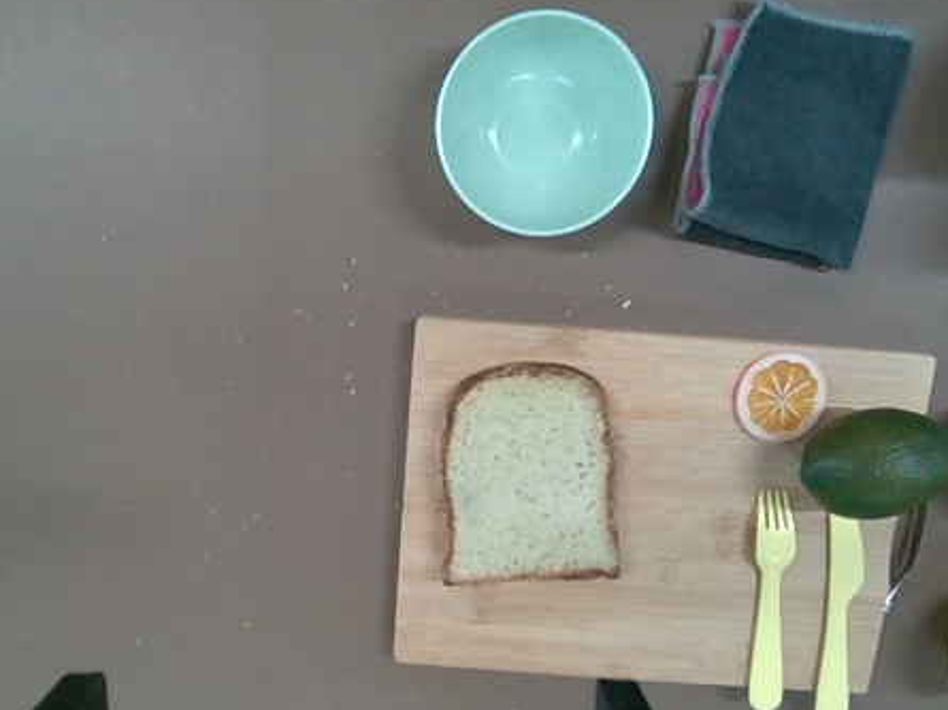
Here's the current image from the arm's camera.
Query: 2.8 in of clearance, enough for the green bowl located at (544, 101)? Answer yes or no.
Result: no
